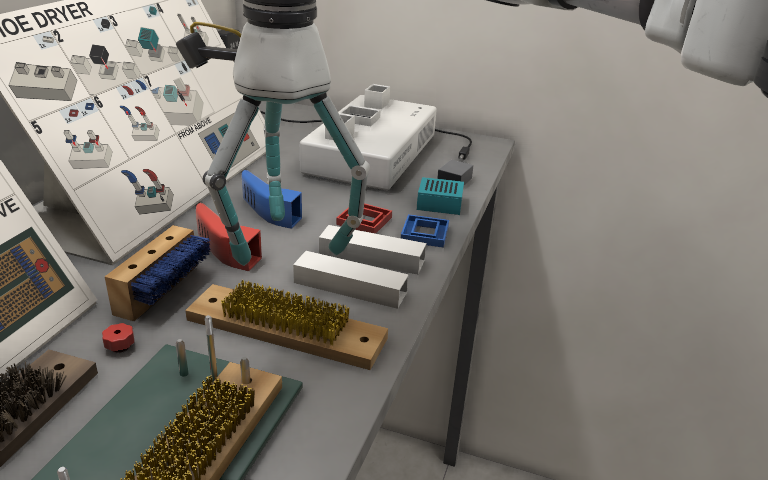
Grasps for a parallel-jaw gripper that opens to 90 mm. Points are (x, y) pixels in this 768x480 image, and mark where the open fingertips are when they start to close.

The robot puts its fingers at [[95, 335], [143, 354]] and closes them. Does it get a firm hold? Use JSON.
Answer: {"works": true}

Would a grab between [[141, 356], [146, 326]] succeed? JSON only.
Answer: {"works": false, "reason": "slips"}

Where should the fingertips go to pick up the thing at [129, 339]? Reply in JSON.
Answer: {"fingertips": [[92, 350], [145, 338]]}

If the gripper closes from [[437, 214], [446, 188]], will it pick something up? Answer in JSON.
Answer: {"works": true}

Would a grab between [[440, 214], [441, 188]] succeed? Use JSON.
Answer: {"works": true}

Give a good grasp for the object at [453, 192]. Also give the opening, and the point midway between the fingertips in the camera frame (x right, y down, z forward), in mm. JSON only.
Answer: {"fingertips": [[411, 197], [468, 204]], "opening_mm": 84, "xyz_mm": [83, -58, 963]}

